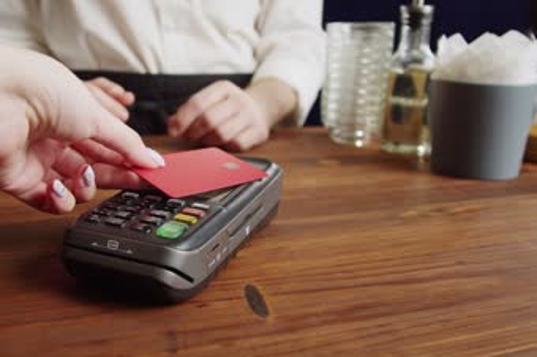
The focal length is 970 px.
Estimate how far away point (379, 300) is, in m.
0.648
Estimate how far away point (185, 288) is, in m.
0.637
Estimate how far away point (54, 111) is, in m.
0.686
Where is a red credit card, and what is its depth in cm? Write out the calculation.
Location: (199, 172)
Endpoints: (139, 176), (261, 169)
Apparent size = sqrt((261 - 139)**2 + (176 - 169)**2) = 122 px
Physical size ~ 9.3 cm
Depth = focal length * physical size / apparent size = 970 * 9.3 / 122 = 73.9 cm
